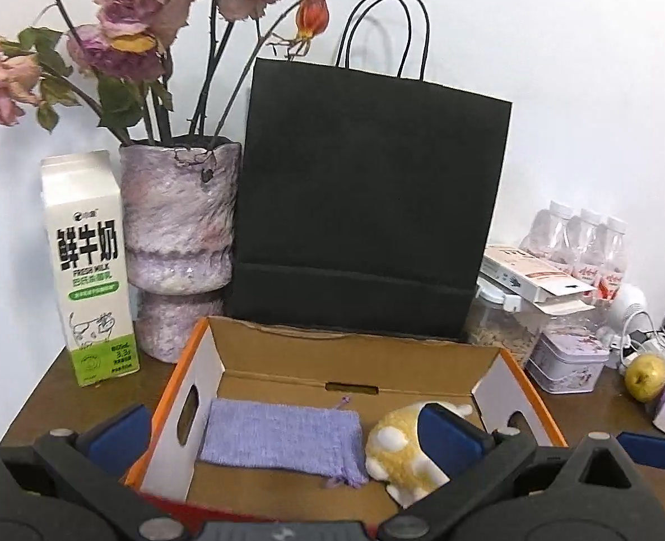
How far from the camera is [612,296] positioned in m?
0.54

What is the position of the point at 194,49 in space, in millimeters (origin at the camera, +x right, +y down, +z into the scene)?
(-151, -261, 418)

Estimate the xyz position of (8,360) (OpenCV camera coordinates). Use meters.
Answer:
(-0.542, 0.142, 0.535)

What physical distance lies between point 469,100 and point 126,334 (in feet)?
1.35

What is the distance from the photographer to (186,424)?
0.31 metres

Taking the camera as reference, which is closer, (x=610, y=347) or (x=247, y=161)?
(x=247, y=161)

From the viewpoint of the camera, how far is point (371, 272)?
42.2 centimetres

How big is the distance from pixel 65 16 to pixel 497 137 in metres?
0.42

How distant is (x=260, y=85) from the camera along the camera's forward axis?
1.151 ft

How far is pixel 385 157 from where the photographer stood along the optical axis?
382 mm

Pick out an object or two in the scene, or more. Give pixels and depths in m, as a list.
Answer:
- black paper bag (366,211): 0.400 m
- yellow-and-white plush toy (400,449): 0.294 m
- milk carton (92,273): 0.341 m
- open cardboard box (344,360): 0.430 m
- purple cloth pouch (282,441): 0.332 m

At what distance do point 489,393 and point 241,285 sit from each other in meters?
0.29

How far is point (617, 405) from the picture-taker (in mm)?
468

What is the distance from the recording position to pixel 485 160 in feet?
1.24

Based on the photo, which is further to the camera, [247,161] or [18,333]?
[18,333]

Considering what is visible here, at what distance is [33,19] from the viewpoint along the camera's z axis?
361 millimetres

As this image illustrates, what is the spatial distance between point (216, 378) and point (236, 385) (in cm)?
2.6

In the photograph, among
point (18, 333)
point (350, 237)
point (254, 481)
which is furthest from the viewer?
point (18, 333)
